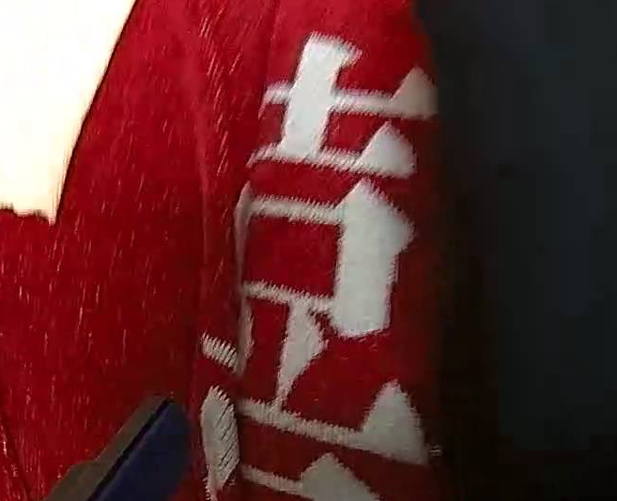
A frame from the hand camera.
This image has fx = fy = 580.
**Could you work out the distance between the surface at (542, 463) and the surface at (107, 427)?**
Around 134 millimeters

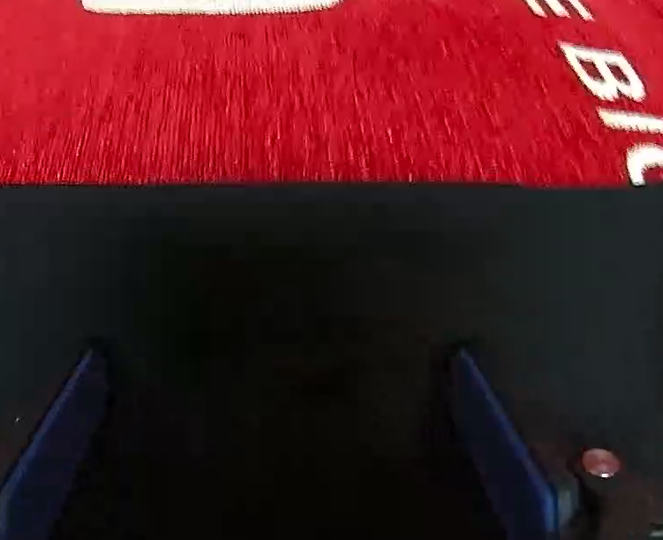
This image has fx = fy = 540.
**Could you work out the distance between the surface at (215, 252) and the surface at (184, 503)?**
Around 60 millimeters

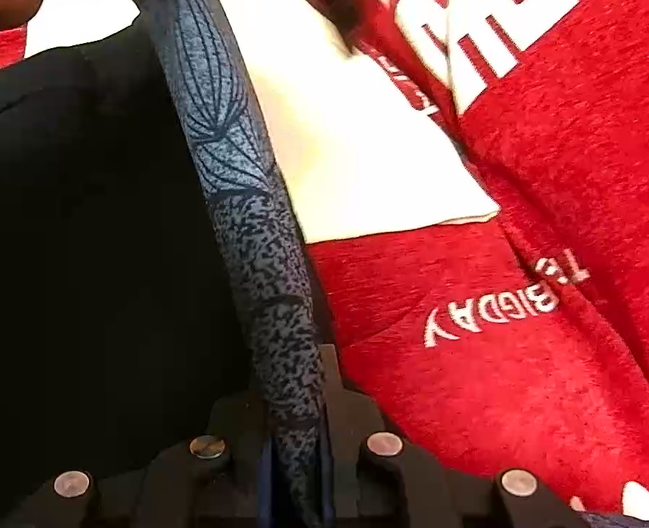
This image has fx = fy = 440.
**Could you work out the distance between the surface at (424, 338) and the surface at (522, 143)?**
Around 202 millimeters

